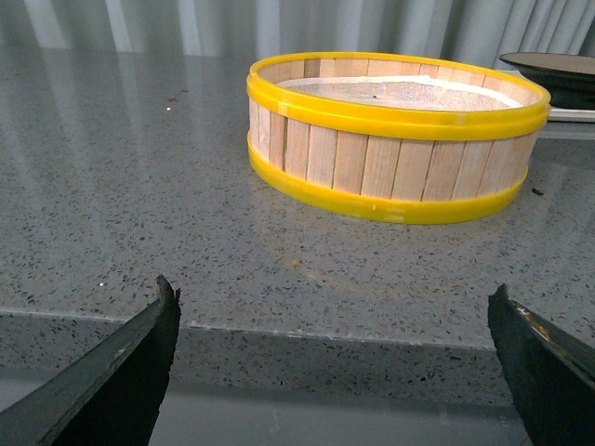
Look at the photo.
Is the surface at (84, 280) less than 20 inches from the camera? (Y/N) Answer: Y
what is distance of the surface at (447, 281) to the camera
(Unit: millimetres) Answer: Around 182 millimetres.
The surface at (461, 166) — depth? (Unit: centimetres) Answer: Roughly 20.9 centimetres.
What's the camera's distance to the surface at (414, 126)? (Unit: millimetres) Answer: Estimated at 193 millimetres.
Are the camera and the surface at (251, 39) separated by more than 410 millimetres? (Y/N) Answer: Y
